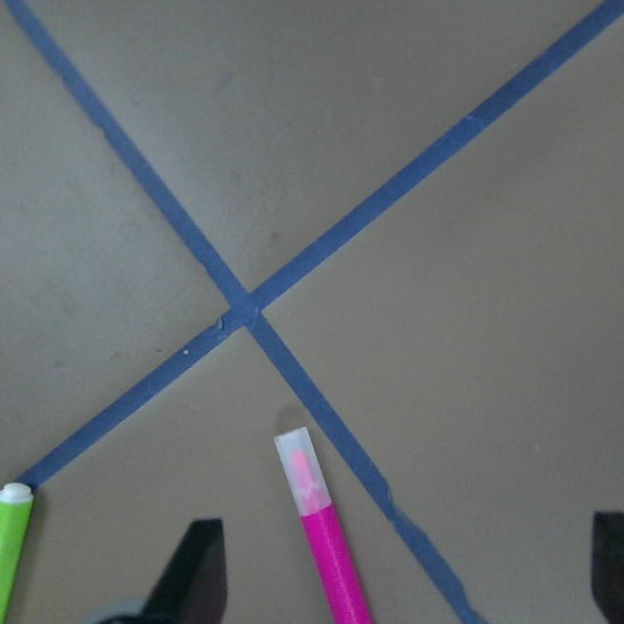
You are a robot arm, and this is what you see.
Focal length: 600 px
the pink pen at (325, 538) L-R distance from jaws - Left: 2.7 cm.
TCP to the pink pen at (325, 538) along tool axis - 9.5 cm.
